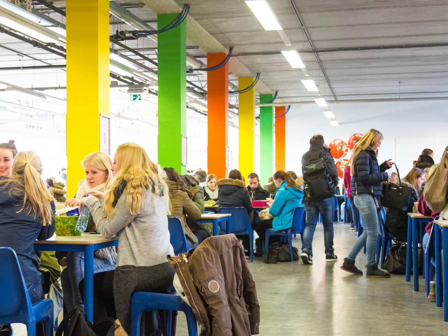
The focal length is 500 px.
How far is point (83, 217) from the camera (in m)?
2.95
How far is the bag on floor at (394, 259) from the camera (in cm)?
559.0
